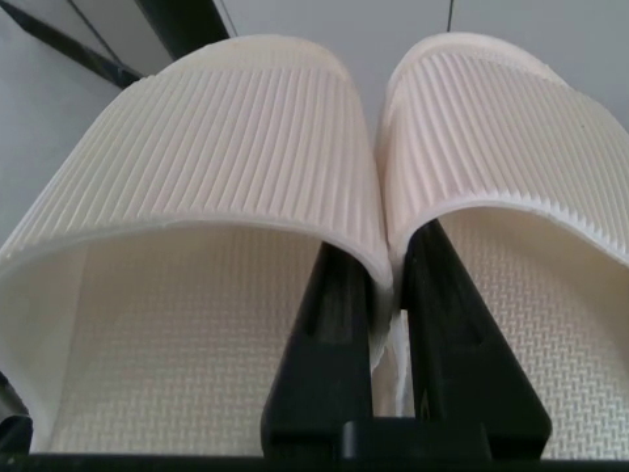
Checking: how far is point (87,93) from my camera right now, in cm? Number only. 113
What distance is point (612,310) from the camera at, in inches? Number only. 5
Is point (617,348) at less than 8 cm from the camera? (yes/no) No.
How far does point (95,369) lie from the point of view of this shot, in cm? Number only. 13
